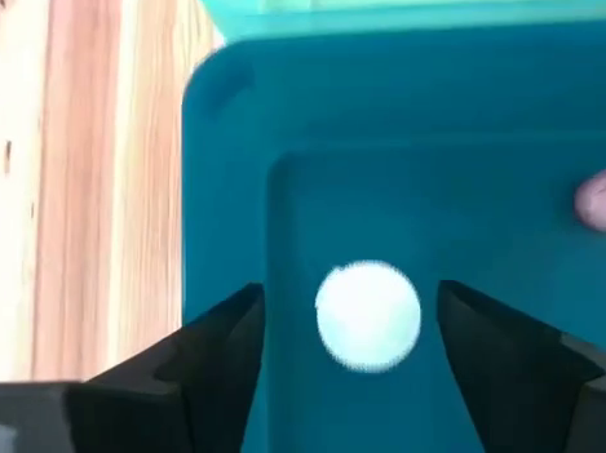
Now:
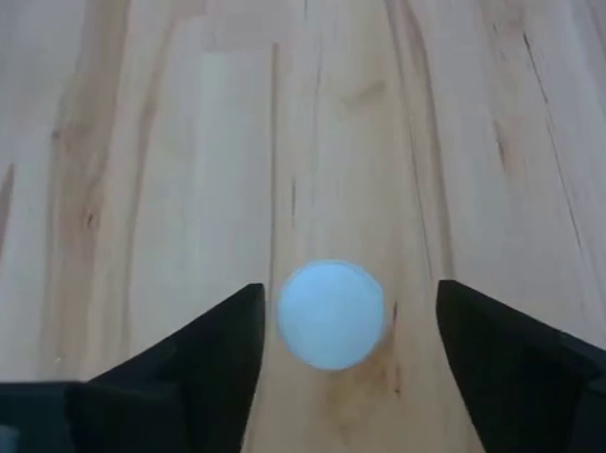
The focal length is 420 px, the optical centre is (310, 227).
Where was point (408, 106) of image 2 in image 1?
out of view
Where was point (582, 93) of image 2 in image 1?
out of view
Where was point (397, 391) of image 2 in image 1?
out of view
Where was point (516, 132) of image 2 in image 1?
out of view
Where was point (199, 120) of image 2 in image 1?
out of view
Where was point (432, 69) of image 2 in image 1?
out of view
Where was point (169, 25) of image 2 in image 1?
out of view
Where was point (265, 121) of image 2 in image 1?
out of view
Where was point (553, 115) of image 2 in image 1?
out of view
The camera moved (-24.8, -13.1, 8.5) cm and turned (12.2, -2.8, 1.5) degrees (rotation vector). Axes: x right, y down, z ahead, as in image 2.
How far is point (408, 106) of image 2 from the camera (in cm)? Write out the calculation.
Same point in image 1: out of view, so can't triangulate
Depth ≈ 18.5 cm
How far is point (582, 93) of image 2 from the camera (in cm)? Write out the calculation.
Same point in image 1: out of view, so can't triangulate
Depth ≈ 17.6 cm
